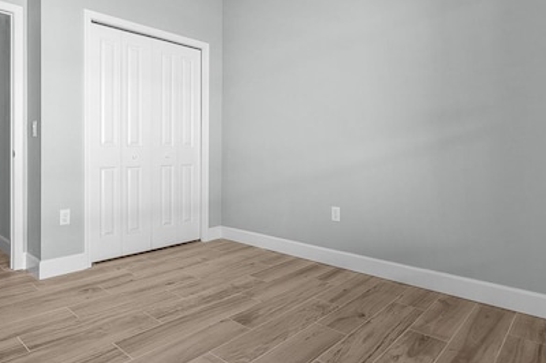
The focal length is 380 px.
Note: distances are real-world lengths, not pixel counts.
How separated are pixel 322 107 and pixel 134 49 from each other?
5.69 feet

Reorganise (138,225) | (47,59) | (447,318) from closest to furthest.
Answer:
(447,318) → (47,59) → (138,225)

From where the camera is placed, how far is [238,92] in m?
3.86

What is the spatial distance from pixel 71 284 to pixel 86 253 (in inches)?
15.7

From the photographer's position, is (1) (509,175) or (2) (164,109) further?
(2) (164,109)

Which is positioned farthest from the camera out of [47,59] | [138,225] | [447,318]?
[138,225]

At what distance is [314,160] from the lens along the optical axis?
129 inches

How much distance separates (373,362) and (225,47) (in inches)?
129

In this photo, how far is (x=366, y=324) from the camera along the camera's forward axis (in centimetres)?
213

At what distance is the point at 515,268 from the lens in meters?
2.39

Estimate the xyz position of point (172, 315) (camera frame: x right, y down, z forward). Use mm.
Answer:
(-572, 753, 2126)

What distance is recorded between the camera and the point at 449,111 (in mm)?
2562

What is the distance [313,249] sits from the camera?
3307 mm

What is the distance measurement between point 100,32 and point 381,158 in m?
2.47

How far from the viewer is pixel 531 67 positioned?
2.28m

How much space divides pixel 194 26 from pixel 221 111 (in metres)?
0.89

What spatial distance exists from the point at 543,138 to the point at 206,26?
9.86 ft

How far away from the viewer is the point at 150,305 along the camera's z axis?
2.26 m

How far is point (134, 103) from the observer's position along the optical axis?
3282 millimetres

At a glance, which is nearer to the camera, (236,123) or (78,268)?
(78,268)

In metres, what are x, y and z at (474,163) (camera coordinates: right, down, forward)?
(1.25, -0.12, 2.49)

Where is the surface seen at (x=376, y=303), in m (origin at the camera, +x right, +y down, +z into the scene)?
(0.62, 0.74, 2.42)

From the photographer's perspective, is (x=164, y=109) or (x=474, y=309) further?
(x=164, y=109)
